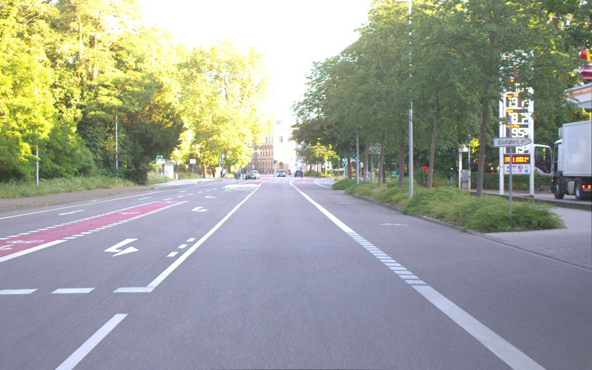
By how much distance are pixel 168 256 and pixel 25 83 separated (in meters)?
48.2

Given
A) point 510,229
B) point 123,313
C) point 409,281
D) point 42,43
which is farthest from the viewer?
point 42,43

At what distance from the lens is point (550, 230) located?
86.3 feet

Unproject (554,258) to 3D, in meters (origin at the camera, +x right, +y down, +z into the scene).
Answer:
(4.73, 1.39, 19.17)

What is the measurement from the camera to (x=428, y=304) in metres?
12.1

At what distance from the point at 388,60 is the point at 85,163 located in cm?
3553

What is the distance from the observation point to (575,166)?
5199 cm

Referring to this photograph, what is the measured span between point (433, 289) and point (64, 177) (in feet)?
215

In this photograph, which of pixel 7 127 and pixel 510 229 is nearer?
pixel 510 229

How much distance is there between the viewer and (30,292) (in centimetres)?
1301

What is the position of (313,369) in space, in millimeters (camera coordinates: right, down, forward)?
(148, 1437, 8122)

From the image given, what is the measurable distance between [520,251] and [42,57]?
187ft

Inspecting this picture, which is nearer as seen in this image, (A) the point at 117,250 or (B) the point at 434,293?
(B) the point at 434,293

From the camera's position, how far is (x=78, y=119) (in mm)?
76716

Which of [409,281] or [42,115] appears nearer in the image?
[409,281]

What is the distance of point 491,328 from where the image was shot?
10.3m

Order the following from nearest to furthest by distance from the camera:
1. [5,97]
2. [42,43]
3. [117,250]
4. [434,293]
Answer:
[434,293]
[117,250]
[5,97]
[42,43]

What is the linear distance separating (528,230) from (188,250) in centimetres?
1034

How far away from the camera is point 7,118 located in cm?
6145

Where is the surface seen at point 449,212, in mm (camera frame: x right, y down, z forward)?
(4883, 992, 33253)

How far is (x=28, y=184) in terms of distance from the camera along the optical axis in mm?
61147

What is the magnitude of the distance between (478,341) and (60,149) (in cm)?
6473

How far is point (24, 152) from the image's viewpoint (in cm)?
6213
